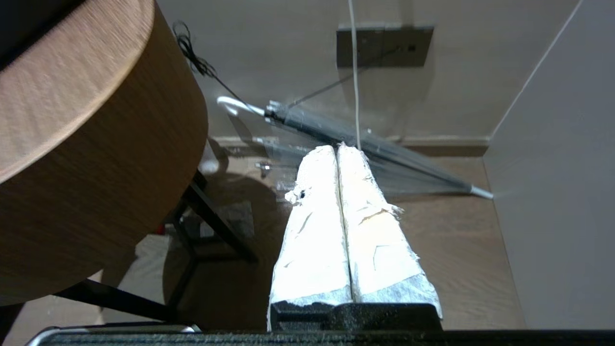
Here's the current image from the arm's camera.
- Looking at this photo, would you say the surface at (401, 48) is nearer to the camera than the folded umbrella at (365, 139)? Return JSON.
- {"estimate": true}
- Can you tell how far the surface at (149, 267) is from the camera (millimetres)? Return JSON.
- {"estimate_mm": 772}
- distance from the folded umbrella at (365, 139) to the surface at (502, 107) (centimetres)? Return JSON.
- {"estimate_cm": 32.4}
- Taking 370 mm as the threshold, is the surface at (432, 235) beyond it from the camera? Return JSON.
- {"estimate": true}
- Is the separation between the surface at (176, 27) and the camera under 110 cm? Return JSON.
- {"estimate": true}
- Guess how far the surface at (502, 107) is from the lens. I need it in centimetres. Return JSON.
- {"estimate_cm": 70.5}
